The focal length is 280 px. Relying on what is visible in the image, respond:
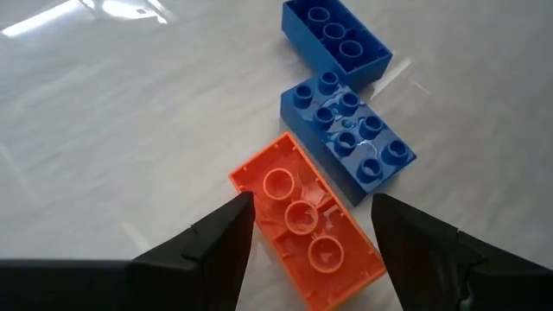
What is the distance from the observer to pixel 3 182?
0.136m

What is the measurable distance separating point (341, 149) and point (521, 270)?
78 mm

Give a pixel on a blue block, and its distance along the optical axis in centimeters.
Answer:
[347, 130], 13.1 centimeters

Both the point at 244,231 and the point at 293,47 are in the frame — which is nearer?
the point at 244,231

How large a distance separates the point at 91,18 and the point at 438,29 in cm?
24.1

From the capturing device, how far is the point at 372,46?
0.500 feet

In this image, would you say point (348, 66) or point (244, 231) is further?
point (348, 66)

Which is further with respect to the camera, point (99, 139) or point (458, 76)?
point (458, 76)

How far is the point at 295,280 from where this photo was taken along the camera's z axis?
10.3 cm

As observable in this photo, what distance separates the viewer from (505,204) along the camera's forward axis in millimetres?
144

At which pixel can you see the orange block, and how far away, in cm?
(308, 220), 11.1 cm

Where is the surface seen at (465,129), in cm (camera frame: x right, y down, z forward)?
(10.9, -1.7, 16.2)

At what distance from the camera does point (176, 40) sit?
0.182m

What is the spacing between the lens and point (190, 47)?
0.180 metres

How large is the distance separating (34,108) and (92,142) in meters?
0.043

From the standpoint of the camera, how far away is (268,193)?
0.365ft

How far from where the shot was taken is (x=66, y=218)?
0.428 ft

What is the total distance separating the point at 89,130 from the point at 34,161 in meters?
0.030

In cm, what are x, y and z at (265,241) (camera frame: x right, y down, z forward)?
(-0.6, 3.9, 13.0)
